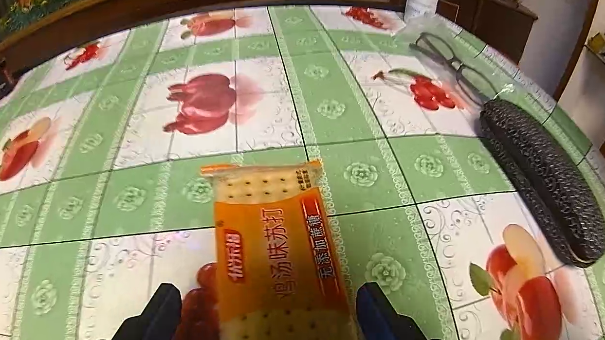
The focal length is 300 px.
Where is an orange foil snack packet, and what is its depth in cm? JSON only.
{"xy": [286, 318], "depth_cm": 11.6}
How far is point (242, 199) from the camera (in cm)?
15.1
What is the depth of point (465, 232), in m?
0.155
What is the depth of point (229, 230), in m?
0.139
